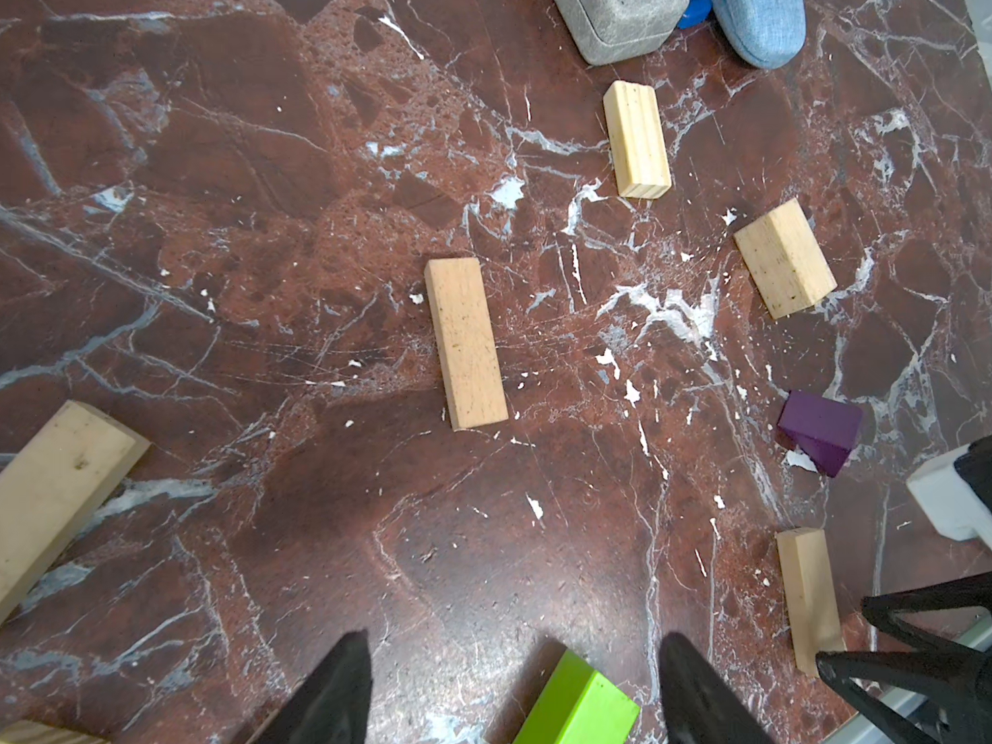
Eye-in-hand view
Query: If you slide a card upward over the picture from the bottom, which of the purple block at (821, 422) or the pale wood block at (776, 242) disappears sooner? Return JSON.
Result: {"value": "the purple block"}
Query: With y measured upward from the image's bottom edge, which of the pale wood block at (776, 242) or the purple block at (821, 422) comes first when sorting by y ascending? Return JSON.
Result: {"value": "the purple block"}
